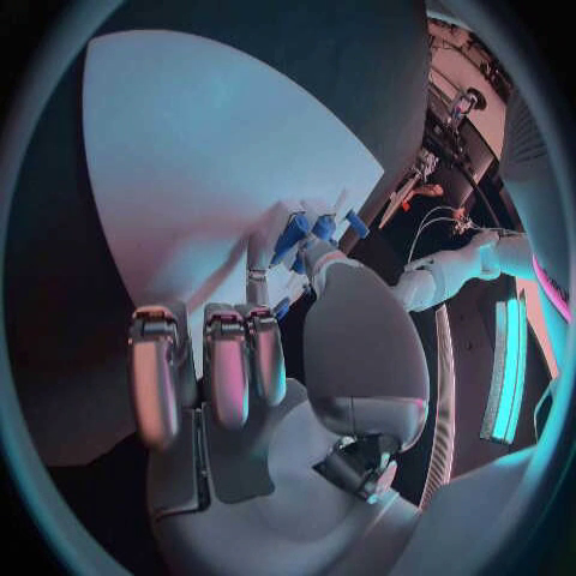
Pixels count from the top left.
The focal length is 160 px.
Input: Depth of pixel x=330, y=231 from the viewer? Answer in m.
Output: Around 0.148 m.
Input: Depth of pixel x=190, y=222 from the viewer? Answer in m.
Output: Around 0.077 m.
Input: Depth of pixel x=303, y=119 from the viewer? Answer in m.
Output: Around 0.079 m.
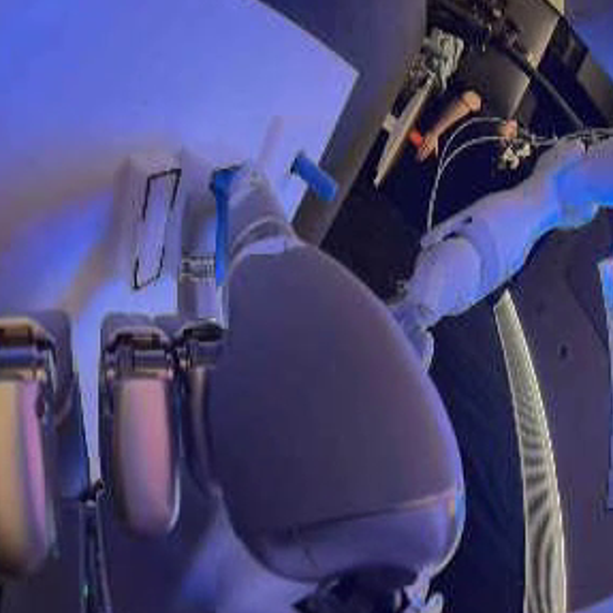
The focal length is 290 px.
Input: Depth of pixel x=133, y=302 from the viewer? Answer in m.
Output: Around 0.152 m.
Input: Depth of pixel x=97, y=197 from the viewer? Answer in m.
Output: Around 0.090 m.
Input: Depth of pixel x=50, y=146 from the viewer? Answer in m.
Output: Around 0.060 m.
